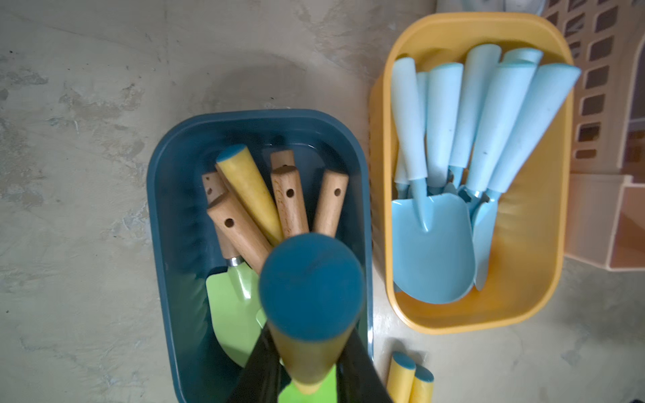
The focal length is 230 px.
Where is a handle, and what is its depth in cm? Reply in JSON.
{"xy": [334, 179], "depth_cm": 18.7}
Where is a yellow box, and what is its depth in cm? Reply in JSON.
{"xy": [525, 269], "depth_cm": 21.7}
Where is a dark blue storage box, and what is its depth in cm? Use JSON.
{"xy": [281, 133], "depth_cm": 20.0}
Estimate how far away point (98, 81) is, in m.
0.20
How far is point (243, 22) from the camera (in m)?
0.21
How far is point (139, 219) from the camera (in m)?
0.22
